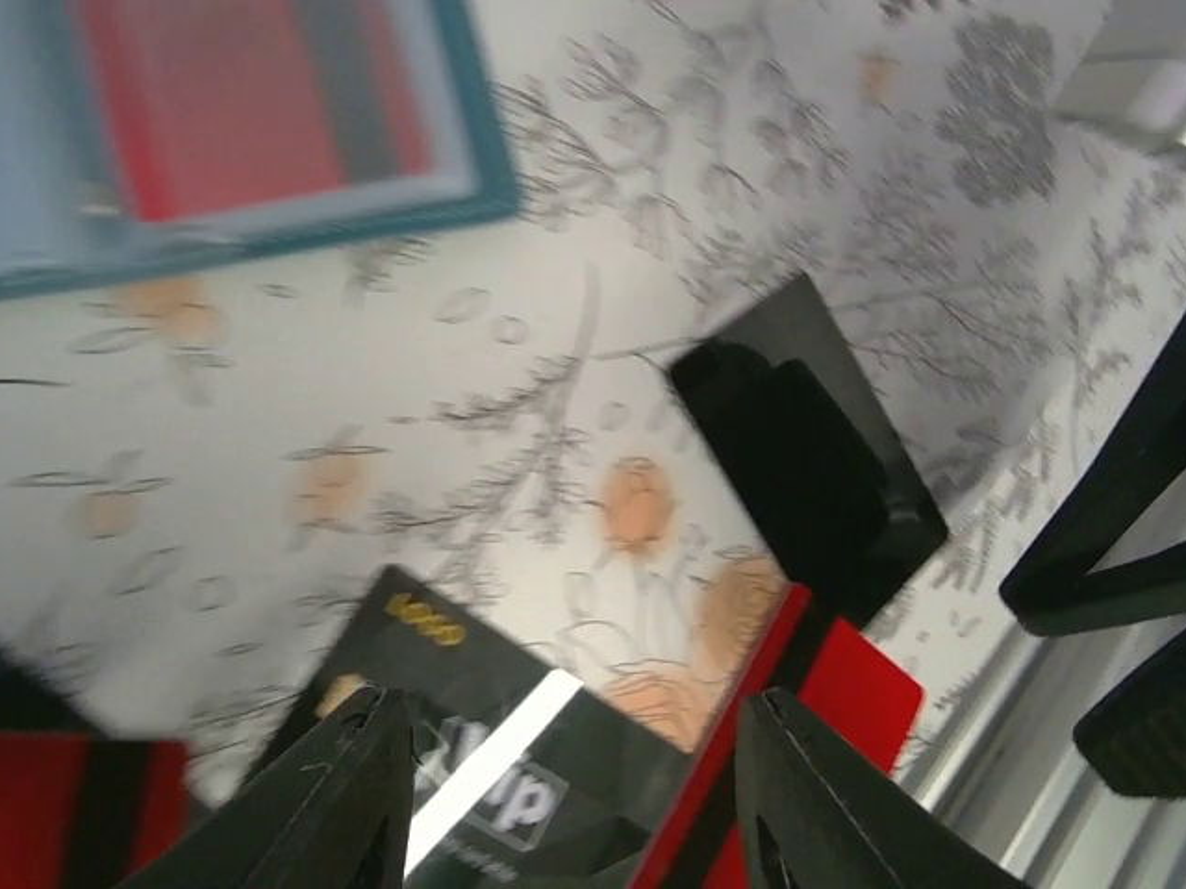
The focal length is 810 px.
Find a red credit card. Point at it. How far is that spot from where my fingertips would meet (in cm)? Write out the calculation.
Where the fingertips would meet: pixel (578, 732), depth ≈ 9.5 cm
Red credit card: pixel (256, 87), depth ≈ 15.0 cm
Ahead = object depth - fingertip depth = 15.0 - 9.5 = 5.5 cm
Right of the fingertips ≈ -6.0 cm
Down from the fingertips ≈ -10.1 cm
Total distance = √(ahead² + right² + down²) = √(5.5² + (-6.0)² + (-10.1)²) = 13.0 cm
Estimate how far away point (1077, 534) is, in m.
0.168
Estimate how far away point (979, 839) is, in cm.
21.4
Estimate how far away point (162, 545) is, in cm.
14.3
